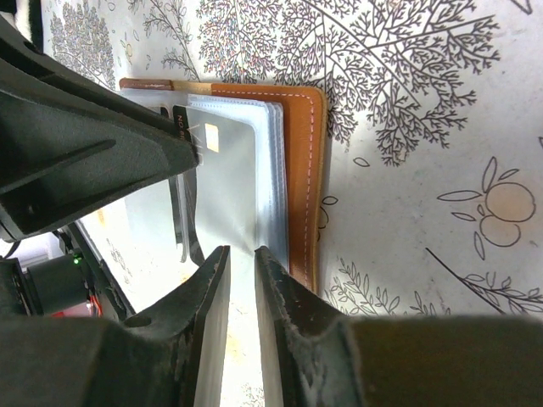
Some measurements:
**Question:** Is the thin leaf at pixel (489, 174) leftward or rightward of the gripper?
**Answer:** Right.

